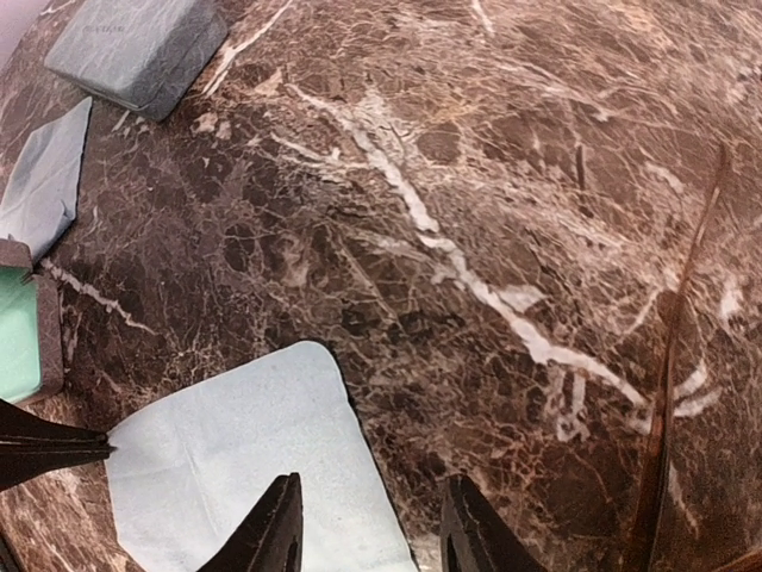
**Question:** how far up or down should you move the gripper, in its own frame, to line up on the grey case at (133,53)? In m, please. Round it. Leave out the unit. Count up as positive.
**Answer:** 0.12

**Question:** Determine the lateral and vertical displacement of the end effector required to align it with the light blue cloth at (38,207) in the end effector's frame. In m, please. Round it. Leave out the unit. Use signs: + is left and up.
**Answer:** (0.22, 0.05)

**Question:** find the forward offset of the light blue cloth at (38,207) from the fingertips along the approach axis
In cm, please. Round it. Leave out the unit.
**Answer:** 15

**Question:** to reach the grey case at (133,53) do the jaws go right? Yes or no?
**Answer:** No

